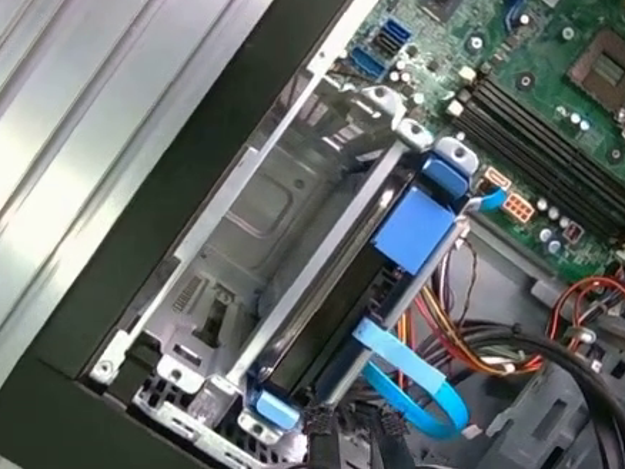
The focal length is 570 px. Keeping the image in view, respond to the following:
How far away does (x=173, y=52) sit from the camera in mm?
351

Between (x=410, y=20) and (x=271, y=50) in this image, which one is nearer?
(x=271, y=50)

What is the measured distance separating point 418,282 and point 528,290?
190 mm

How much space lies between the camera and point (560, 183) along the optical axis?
356 mm

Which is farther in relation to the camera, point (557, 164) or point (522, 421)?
point (557, 164)

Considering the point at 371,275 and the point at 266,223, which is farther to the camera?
the point at 266,223

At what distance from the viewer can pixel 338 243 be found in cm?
21.3

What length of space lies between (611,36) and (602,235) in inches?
5.01

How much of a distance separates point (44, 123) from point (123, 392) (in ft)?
0.731

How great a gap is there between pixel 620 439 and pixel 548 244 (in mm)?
130

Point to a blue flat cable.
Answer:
(417, 388)

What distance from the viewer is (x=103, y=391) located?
0.194 m

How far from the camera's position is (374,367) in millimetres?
266

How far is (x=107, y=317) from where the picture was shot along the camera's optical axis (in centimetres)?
18.7

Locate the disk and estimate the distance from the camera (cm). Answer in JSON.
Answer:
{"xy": [330, 325], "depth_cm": 21.5}

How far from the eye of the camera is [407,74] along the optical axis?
13.32 inches

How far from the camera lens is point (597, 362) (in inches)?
13.06

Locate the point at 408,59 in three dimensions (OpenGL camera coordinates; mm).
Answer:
(59, 108, -346)

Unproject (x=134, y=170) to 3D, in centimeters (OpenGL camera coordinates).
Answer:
(-11.3, 4.1, -35.7)
